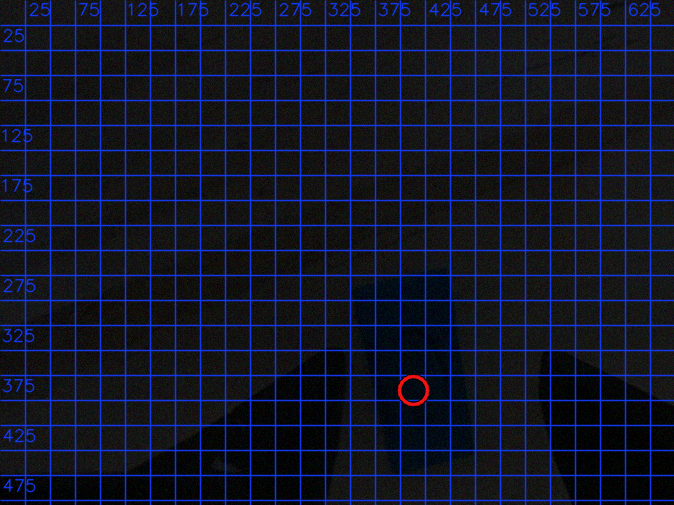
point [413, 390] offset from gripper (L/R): left: 0.008 meters
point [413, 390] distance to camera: 0.109 meters
